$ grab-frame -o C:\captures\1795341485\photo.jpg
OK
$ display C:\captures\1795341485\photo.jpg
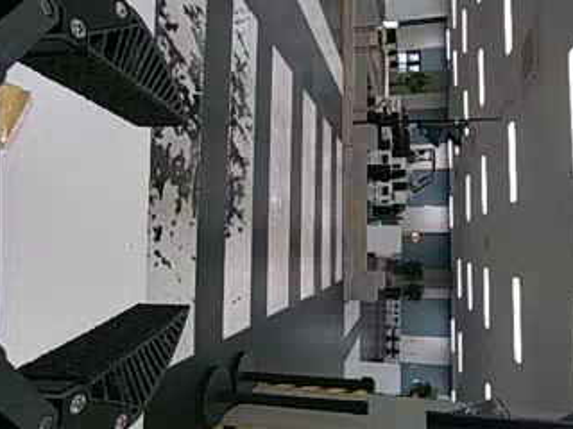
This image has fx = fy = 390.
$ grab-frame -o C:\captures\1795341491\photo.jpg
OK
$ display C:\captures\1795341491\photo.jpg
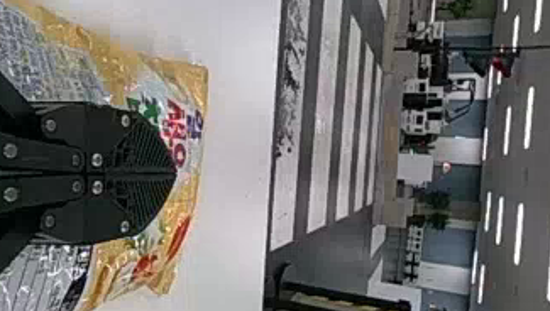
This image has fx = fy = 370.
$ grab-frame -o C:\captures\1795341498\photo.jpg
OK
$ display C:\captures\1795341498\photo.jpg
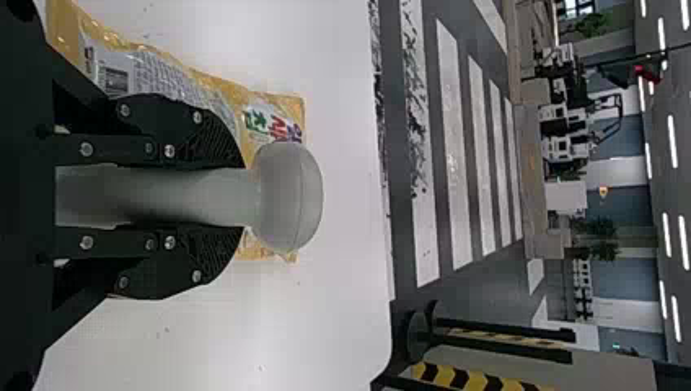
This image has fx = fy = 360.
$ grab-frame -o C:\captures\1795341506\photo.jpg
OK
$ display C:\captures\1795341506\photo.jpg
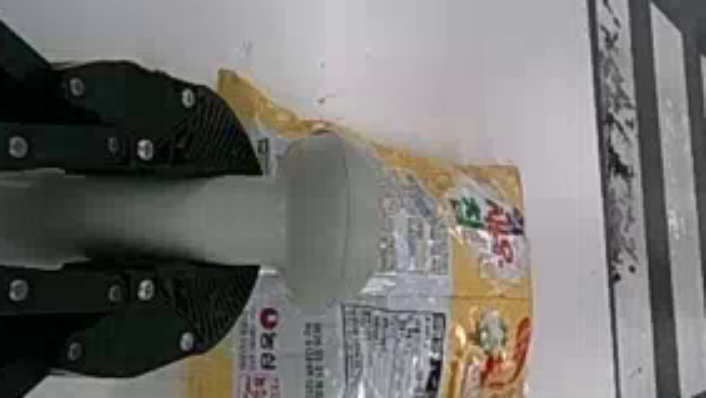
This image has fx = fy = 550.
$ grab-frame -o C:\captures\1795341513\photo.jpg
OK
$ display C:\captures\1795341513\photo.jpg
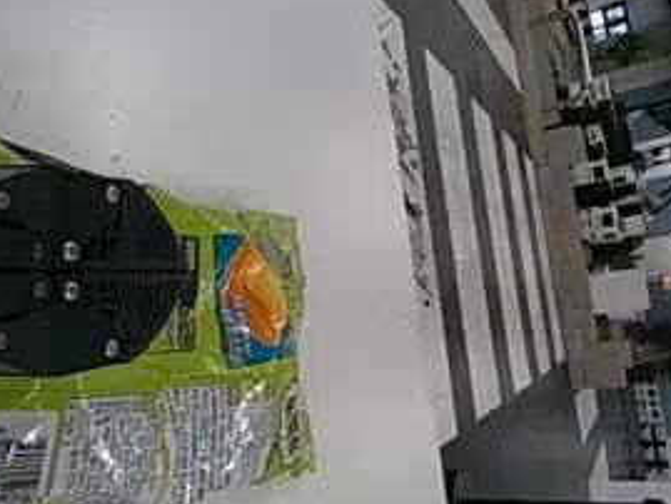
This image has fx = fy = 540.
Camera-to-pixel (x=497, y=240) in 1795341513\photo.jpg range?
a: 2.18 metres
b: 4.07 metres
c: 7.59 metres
b
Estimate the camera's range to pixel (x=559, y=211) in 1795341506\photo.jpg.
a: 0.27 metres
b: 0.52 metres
b
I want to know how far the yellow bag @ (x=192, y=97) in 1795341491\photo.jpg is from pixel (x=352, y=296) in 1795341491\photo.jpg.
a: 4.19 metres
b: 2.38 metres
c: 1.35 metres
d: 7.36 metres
b
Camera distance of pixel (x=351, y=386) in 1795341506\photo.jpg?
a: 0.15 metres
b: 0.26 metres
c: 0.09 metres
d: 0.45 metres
b
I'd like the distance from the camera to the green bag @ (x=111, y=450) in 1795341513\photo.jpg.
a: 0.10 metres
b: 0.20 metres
b
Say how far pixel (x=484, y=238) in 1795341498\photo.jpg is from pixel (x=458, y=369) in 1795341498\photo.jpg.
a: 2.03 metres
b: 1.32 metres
a
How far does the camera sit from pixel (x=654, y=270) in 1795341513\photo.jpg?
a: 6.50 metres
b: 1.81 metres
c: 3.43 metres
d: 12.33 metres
d
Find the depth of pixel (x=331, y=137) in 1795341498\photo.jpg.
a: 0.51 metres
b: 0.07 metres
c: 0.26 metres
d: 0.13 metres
a
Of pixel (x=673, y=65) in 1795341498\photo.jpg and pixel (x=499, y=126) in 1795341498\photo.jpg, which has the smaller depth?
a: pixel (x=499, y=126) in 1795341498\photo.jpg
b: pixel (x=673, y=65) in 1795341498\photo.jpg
a
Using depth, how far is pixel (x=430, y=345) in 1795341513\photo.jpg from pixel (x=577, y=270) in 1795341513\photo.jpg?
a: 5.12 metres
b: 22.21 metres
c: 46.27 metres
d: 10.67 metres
a
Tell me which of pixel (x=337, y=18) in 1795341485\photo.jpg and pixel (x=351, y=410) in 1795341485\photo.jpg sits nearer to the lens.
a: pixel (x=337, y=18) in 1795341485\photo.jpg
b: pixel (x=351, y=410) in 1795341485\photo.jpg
b
